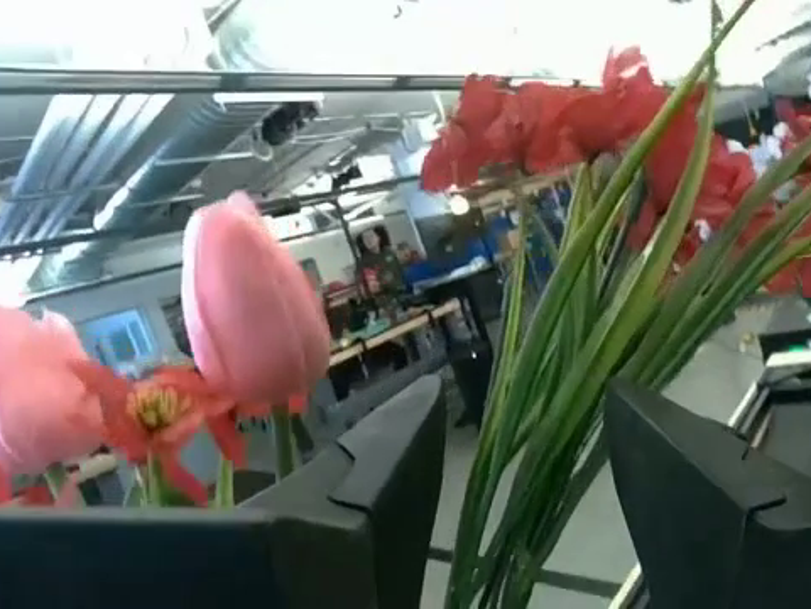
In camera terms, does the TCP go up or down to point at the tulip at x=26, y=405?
Down.

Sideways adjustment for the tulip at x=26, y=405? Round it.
Left 0.13 metres.

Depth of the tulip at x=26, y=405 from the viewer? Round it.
~0.15 metres.

